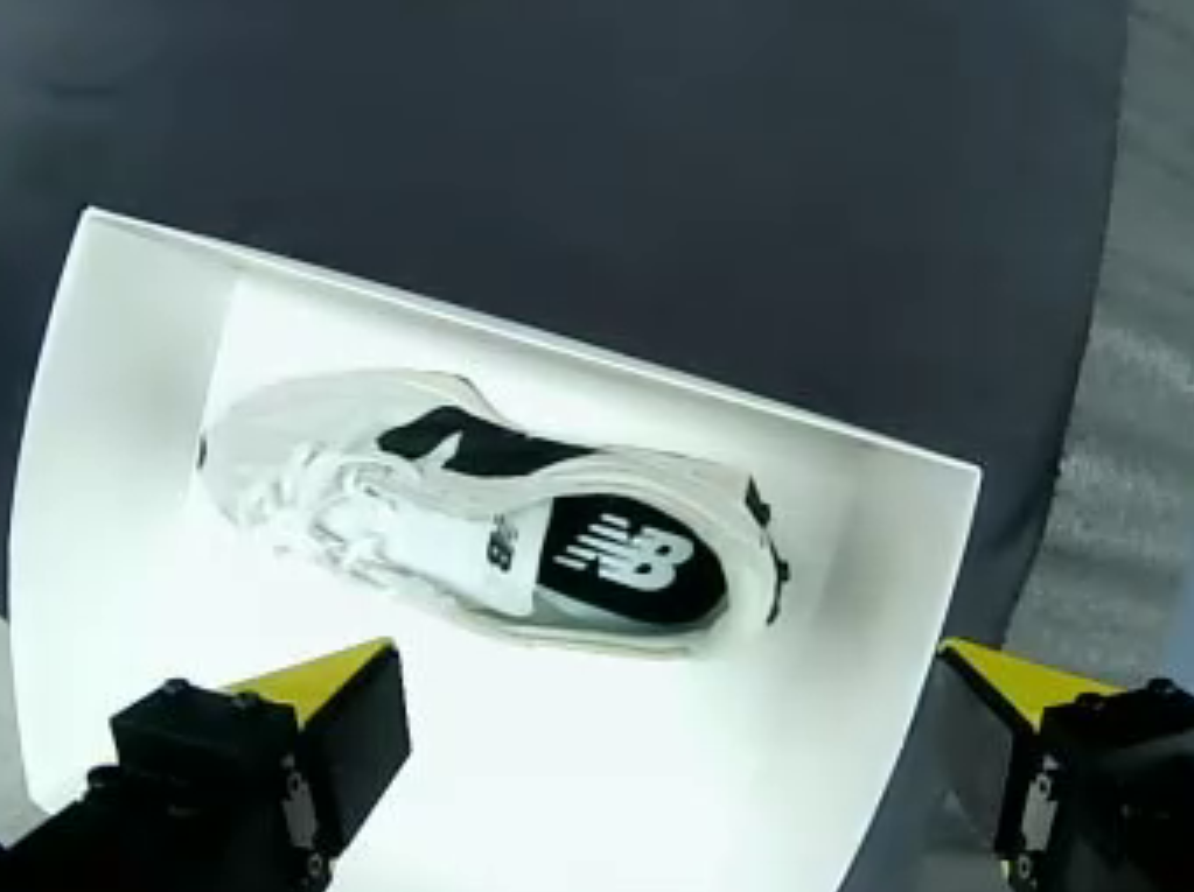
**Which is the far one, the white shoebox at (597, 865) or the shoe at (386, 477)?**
It's the white shoebox.

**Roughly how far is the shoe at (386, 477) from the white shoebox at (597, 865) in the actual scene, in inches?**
About 10.4 in apart.

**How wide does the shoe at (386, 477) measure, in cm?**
Just about 8.3 cm.

